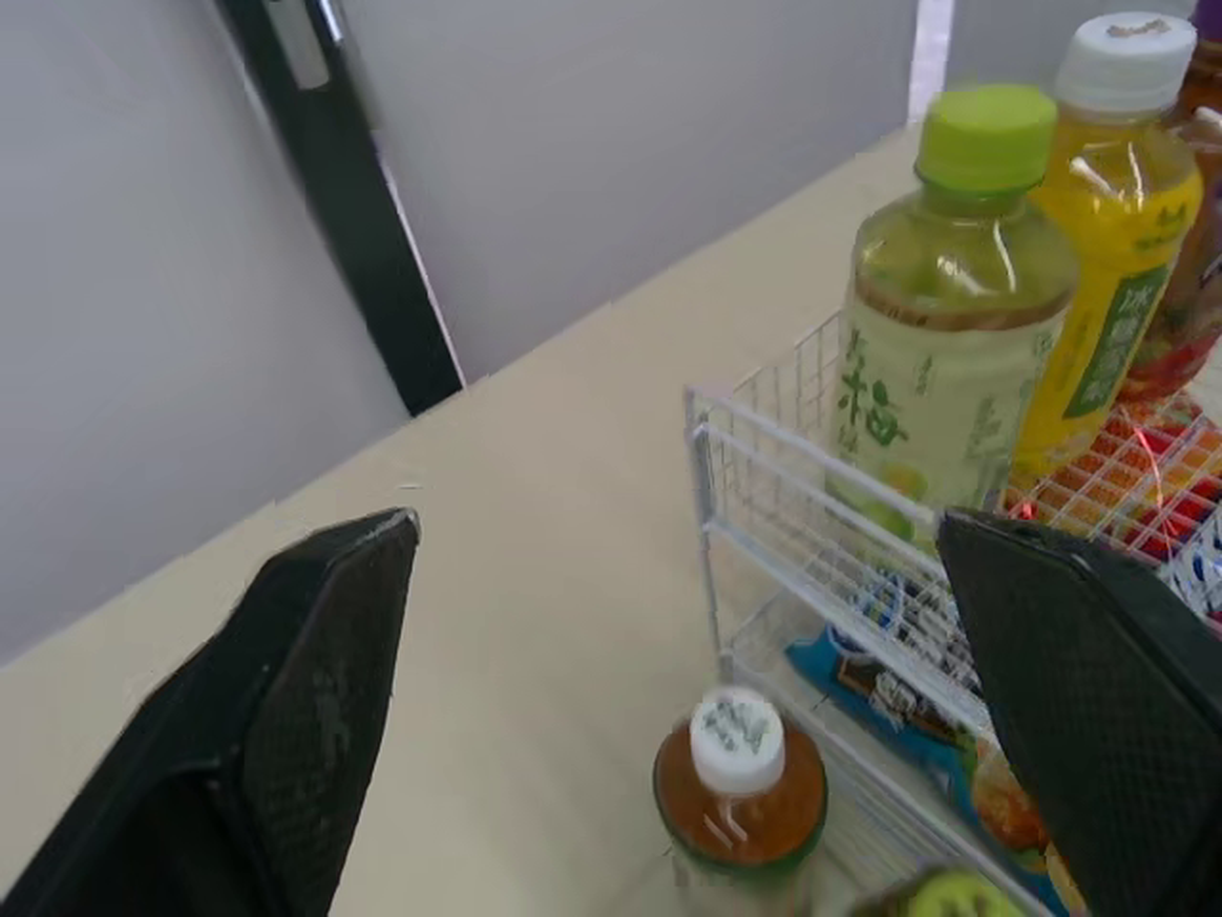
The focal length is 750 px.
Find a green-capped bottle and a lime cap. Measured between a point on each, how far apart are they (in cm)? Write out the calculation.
Green-capped bottle: at (961, 287), depth ≈ 19.5 cm
Lime cap: at (986, 138), depth ≈ 17.7 cm
Gap across the image ≈ 3.1 cm
Depth gap = 19.5 - 17.7 = 1.8 cm
Total distance = √(gap across the image² + depth gap²) = √(3.1² + 1.8²) = 3.6 cm
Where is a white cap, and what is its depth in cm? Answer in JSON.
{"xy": [1127, 58], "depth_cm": 19.5}
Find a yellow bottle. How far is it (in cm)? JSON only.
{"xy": [1121, 186], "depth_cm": 21.4}
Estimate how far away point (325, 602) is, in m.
0.071
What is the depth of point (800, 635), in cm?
41.1
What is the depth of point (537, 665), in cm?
43.3
